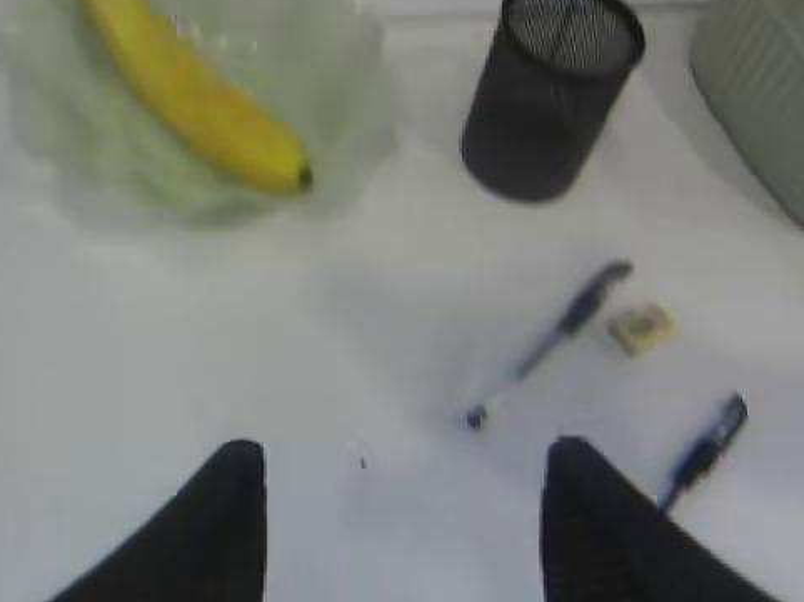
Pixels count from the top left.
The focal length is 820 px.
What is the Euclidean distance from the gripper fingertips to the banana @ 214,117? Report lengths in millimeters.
363 millimeters.
